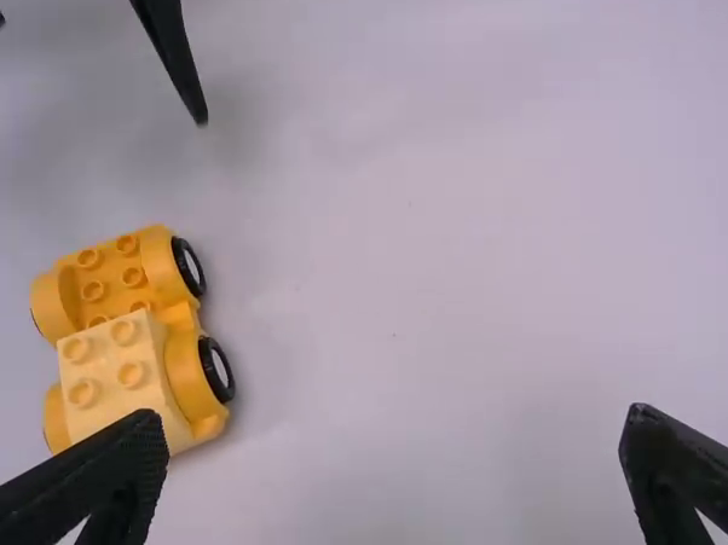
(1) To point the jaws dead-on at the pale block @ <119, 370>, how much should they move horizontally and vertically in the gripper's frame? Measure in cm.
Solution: 8.9 cm left and 2.7 cm down
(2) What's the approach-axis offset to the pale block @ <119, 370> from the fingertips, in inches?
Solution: 2.1 in
